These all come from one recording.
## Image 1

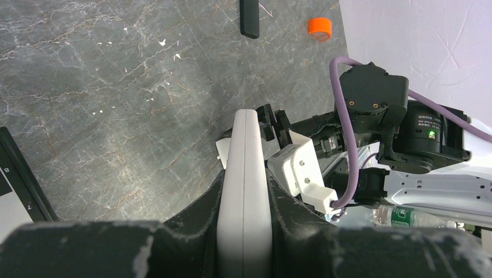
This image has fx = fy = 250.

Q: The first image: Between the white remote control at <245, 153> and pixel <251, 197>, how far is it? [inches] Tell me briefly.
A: Approximately 1.2 inches.
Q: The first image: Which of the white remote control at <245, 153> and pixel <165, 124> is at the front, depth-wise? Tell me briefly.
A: Going with the white remote control at <245, 153>.
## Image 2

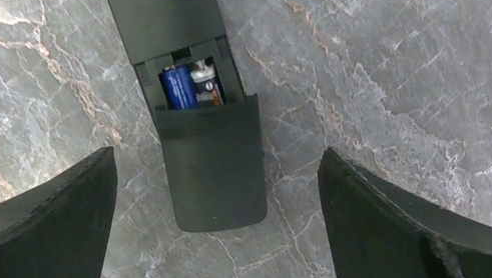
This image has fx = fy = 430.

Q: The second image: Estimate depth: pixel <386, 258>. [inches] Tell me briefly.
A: Around 3.6 inches.
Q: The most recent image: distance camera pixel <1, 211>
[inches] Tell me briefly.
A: About 3.5 inches from the camera.
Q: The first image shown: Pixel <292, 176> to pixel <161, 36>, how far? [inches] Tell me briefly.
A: Roughly 9.5 inches.
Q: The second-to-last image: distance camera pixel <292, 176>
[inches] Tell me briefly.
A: 9.5 inches.
